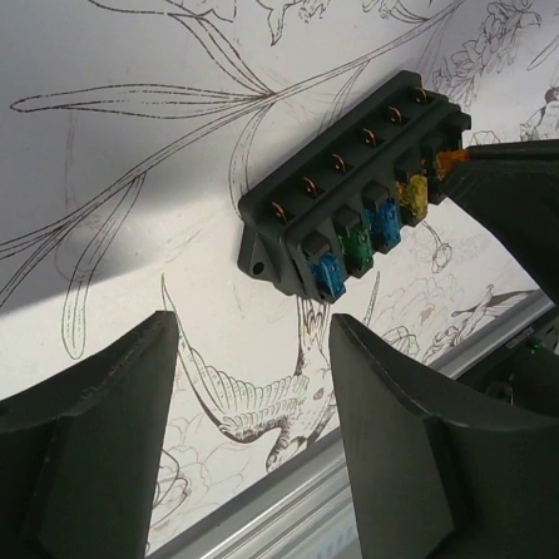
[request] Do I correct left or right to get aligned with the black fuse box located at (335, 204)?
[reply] right
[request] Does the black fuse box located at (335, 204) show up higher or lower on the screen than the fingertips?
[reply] higher
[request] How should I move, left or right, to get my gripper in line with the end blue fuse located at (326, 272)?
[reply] right
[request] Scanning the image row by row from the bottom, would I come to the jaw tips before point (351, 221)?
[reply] yes
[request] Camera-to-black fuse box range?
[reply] about 17.2 cm
